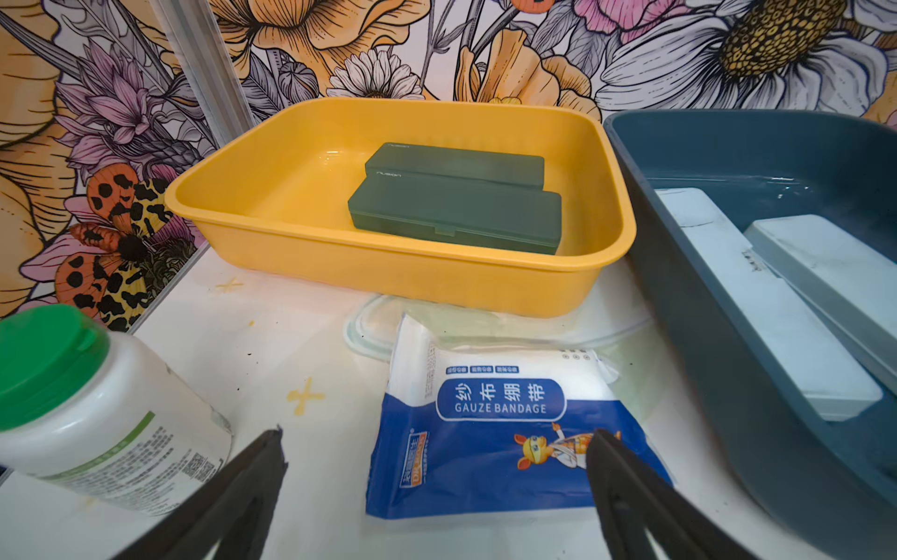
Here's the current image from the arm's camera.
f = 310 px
Centering the tool tip on the gauze bandage packet located at (x=495, y=421) calls for a sideways translation of 27 millimeters to the right.
To line up with the green-capped white bottle located at (x=97, y=412), the gripper must shift left.
For the fingertips to be even with the gauze bandage packet located at (x=495, y=421), the arm must advance 42 millimeters.
